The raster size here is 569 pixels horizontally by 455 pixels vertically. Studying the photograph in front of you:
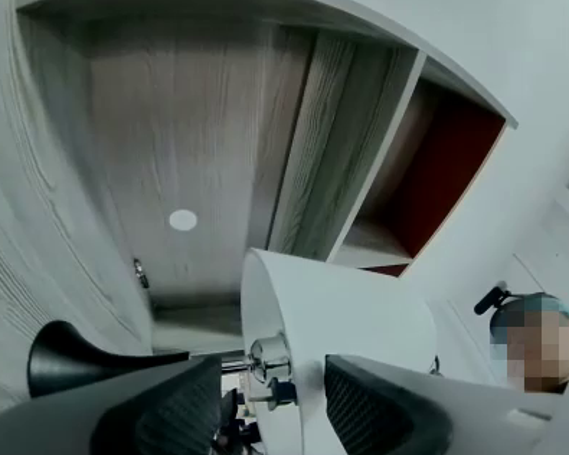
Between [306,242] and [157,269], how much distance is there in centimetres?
31.5

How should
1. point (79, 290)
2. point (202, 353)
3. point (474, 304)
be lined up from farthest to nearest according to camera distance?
point (474, 304) → point (202, 353) → point (79, 290)

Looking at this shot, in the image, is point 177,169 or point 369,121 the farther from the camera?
point 177,169

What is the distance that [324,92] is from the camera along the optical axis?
0.939ft

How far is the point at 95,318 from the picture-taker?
21.7 centimetres

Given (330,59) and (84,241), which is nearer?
(84,241)

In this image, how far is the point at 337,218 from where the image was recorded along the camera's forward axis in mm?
296

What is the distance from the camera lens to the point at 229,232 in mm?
402

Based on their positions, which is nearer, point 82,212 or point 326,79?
point 82,212

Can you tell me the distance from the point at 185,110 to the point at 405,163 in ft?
1.317

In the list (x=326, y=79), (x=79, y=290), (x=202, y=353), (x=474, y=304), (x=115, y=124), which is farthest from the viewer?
(x=474, y=304)

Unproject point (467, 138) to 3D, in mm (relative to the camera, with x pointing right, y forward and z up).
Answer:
(299, 291, 154)

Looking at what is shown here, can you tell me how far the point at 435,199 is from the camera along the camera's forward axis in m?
0.355

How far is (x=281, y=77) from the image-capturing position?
0.866 ft

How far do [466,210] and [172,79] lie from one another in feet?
2.693

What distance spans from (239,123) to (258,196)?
0.123m

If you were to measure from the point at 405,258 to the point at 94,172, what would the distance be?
535 mm

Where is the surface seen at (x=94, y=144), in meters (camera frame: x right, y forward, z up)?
(-0.253, 0.232, 0.119)

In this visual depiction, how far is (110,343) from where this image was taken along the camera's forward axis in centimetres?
24.2

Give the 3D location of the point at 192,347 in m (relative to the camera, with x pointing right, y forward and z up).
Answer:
(-0.220, 0.441, -0.281)

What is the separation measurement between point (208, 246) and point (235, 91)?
10.90 inches

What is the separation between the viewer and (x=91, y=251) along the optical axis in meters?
0.229

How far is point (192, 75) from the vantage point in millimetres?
228
